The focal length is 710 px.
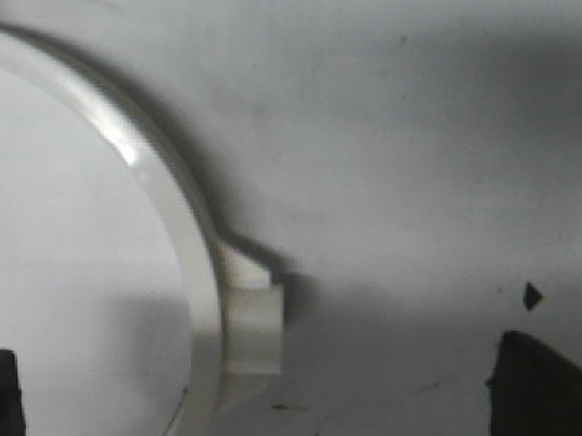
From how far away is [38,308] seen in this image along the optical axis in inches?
6.14

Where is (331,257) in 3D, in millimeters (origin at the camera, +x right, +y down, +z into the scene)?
(9, 9, 157)

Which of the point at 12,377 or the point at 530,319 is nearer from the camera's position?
the point at 12,377

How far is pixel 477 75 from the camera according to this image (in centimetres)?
15.2

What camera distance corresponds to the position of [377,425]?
16.3 cm

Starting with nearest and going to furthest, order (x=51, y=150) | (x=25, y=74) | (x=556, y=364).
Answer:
(x=556, y=364) < (x=25, y=74) < (x=51, y=150)

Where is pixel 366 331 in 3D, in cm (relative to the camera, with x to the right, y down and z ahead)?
(1.7, 2.5, 16.0)

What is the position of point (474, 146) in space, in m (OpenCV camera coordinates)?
(0.039, -0.015, 0.154)

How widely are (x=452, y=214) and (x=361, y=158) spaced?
0.92 inches

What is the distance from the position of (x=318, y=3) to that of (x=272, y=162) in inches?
1.36

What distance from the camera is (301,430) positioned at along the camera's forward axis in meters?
0.163

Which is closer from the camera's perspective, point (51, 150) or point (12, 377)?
point (12, 377)

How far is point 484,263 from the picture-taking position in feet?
0.519

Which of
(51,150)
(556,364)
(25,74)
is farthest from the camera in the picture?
(51,150)

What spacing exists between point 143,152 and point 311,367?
0.208ft

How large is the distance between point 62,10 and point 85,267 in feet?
0.181

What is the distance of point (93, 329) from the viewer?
0.516 ft

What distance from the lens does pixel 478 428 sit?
0.164 meters

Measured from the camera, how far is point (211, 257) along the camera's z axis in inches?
5.36

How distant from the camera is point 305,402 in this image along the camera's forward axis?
0.530ft

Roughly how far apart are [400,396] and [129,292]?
6.5 centimetres

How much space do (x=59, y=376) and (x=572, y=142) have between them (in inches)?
4.84

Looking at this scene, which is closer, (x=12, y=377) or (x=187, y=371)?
(x=12, y=377)
